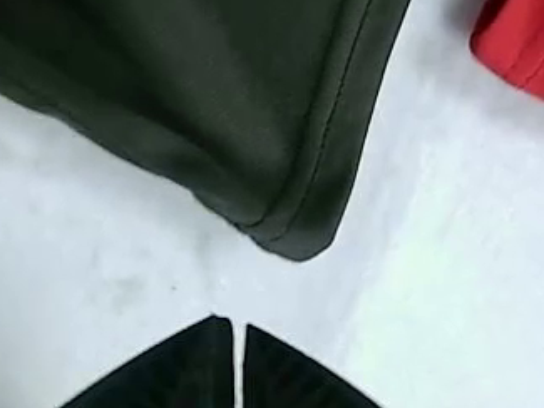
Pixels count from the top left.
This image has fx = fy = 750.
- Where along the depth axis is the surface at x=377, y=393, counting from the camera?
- Roughly 244 millimeters
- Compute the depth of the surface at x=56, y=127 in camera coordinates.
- Roughly 215 millimeters
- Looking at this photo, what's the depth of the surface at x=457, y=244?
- Roughly 229 millimeters
